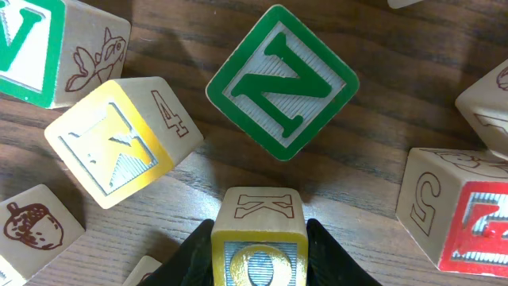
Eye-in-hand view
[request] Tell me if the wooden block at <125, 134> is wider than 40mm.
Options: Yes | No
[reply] No
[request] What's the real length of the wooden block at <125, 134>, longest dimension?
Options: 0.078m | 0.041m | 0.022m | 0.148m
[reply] 0.041m
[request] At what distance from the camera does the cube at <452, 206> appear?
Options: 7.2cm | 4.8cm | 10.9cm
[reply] 7.2cm
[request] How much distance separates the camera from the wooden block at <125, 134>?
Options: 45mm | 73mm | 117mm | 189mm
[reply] 73mm
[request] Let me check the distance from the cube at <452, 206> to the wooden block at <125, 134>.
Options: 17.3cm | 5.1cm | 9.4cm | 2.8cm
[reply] 9.4cm
